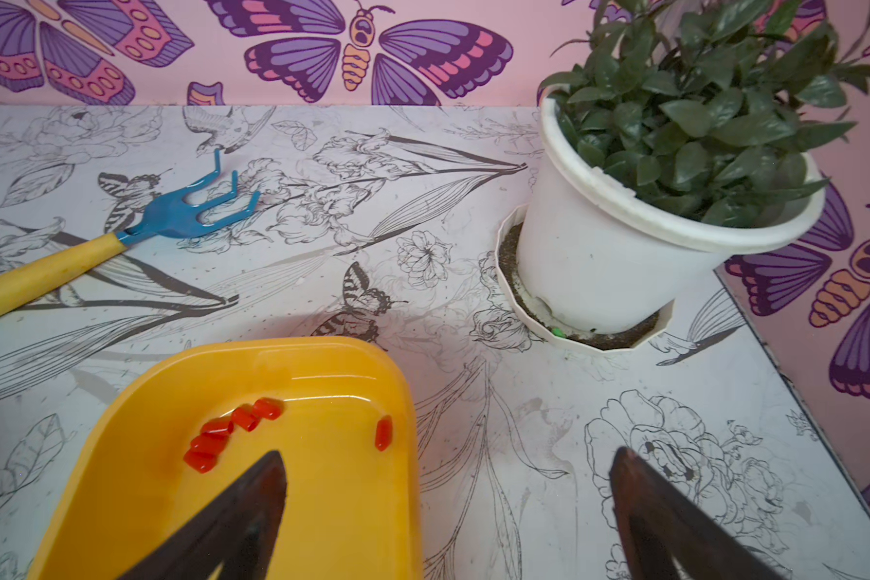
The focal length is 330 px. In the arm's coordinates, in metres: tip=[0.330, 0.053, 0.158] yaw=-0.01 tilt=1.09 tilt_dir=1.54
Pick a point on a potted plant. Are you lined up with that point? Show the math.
Potted plant: at (680, 177)
Where the gripper would land if it went straight down: (437, 509)
Gap right in the picture ≈ 0.117 m
Gap up in the picture ≈ 0.123 m
Picture right, in the arm's axes = (cos(yaw), sin(yaw)) = (cos(-0.01), sin(-0.01)) = (1.000, -0.010)
Picture up, in the arm's axes = (-sin(yaw), cos(yaw)) = (0.010, 1.000)
Move = gap right · picture right + gap up · picture up = 0.117 · (1.000, -0.010) + 0.123 · (0.010, 1.000) = (0.118, 0.122) m
Goal = tip + move = (0.330, 0.053) + (0.118, 0.122) = (0.448, 0.175) m
Length of the move = √(0.118² + 0.122²) = 0.170 m
Lined up (within 0.02 m)? 0.170 ≥ 0.02, so no
